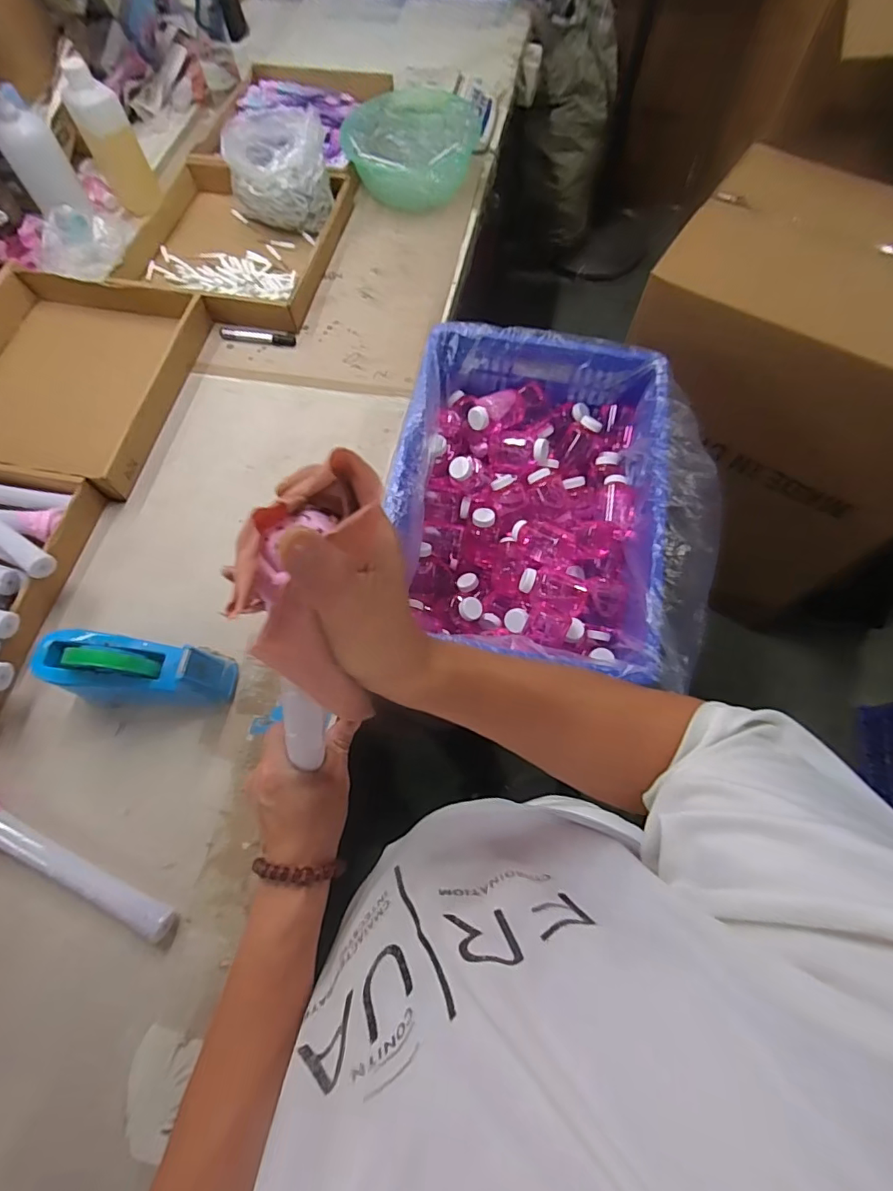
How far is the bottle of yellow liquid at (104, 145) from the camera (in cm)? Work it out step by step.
Opposite edges: (66, 56), (152, 214)
Real span: about 34.1 cm
Span in pixels = sqrt((152 - 66)^2 + (214 - 56)^2) = 180 px
Focal length: about 510 px
Depth = focal length * real span / span in pixels = 510 * 34.1 / 180 = 96.6 cm
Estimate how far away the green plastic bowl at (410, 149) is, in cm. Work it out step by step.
Opposite edges: (340, 136), (480, 136)
Real span: about 28.3 cm
Span in pixels = 480 - 340 = 140 px
Depth = focal length * real span / span in pixels = 510 * 28.3 / 140 = 103.1 cm
